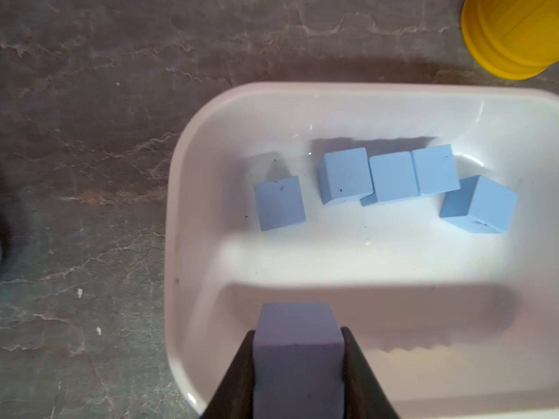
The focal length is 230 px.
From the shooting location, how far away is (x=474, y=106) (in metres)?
0.130

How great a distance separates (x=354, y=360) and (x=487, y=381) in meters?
0.122

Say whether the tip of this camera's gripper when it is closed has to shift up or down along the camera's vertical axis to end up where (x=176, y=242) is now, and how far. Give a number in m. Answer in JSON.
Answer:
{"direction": "up", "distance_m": 0.035}

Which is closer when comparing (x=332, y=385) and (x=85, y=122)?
(x=332, y=385)

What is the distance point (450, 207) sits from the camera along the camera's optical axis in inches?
6.62

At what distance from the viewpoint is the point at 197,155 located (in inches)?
5.15

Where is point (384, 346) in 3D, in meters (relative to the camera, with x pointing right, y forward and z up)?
(0.077, 0.166, -0.094)

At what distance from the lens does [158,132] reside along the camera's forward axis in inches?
7.49

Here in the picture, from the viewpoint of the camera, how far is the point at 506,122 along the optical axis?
139 mm

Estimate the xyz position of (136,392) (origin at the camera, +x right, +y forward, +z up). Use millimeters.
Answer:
(-100, 175, -121)

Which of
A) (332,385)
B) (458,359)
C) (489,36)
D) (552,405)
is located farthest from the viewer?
(489,36)

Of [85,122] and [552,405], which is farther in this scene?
[85,122]

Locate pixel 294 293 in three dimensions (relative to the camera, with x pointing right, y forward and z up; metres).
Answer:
(0.012, 0.176, -0.058)

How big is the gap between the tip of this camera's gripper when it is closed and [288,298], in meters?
0.081

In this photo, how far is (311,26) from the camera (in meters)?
0.196

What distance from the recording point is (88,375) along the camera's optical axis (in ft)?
0.580

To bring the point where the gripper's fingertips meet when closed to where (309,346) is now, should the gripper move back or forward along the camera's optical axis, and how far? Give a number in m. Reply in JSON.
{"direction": "back", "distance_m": 0.022}

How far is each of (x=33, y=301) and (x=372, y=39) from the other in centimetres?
32.1

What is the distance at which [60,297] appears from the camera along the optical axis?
0.595ft

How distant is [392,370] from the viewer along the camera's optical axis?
14.4cm

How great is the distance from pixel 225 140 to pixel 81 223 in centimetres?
12.9

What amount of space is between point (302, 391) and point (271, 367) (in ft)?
0.040

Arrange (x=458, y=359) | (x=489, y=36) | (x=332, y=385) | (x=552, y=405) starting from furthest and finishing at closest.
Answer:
(x=489, y=36) → (x=458, y=359) → (x=552, y=405) → (x=332, y=385)

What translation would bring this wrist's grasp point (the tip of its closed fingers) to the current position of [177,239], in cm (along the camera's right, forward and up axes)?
(-5.7, 2.4, 3.6)

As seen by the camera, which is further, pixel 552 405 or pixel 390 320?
pixel 390 320

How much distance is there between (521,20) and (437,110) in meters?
0.105

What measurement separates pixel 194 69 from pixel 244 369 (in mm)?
202
